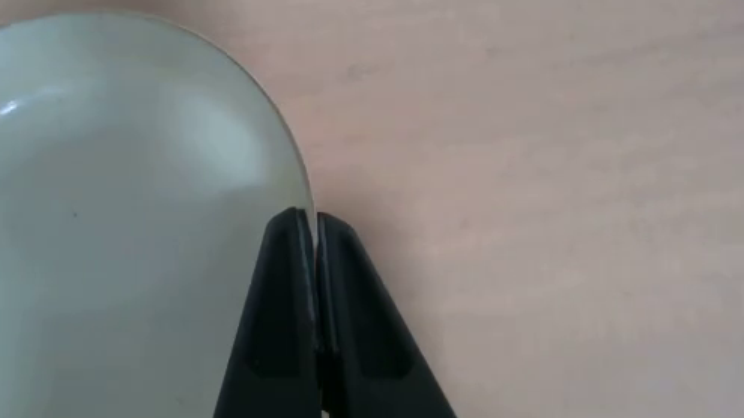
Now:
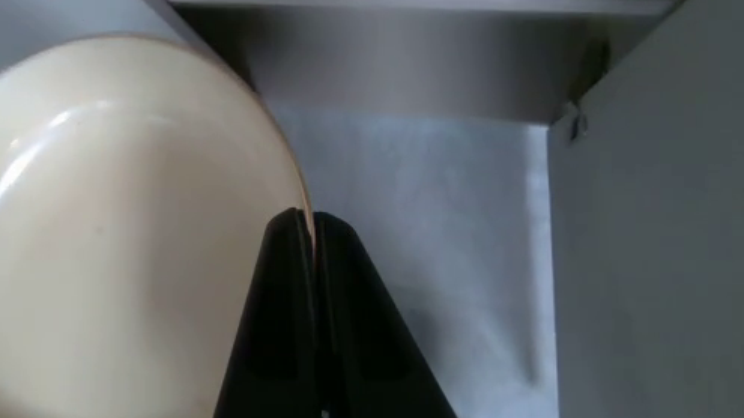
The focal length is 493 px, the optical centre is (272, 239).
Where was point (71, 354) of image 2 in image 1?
out of view
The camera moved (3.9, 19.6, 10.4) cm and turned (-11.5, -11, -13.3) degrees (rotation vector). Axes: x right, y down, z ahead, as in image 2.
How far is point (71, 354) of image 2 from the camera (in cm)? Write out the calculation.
Match in image 1: out of view, so can't triangulate
Depth by eye ≈ 16.3 cm
